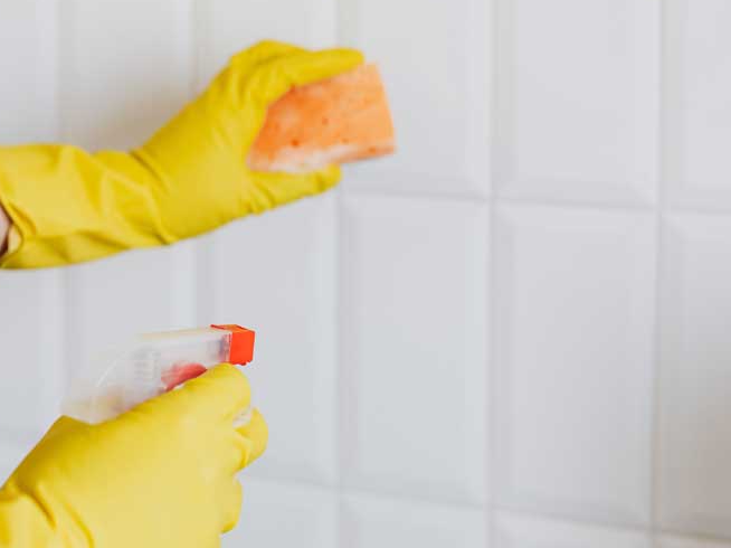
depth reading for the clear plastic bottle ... 1.05 metres
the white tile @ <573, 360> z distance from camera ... 1.20 metres
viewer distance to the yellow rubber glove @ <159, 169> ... 1.20 metres
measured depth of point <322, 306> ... 1.26 metres
